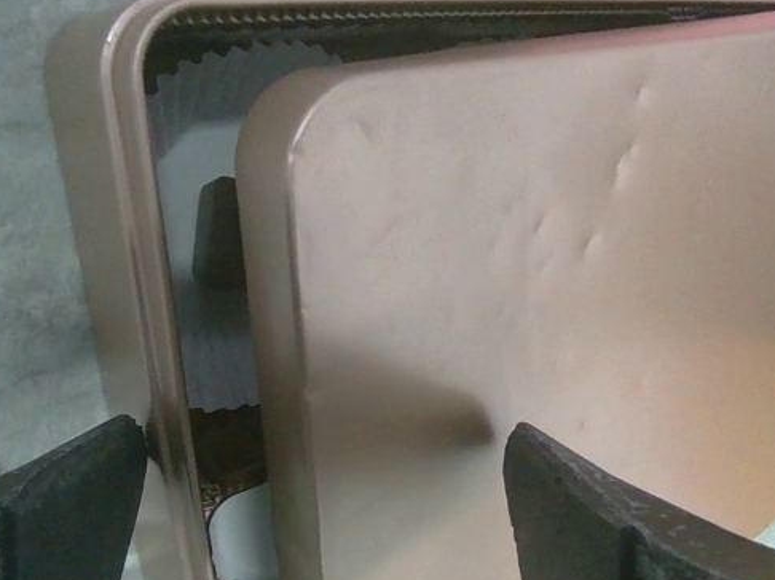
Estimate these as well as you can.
Question: How far would my fingertips travel in a straight line to get to the lid seen at column 633, row 284 in cm? Leave out the unit.
Answer: 8.5

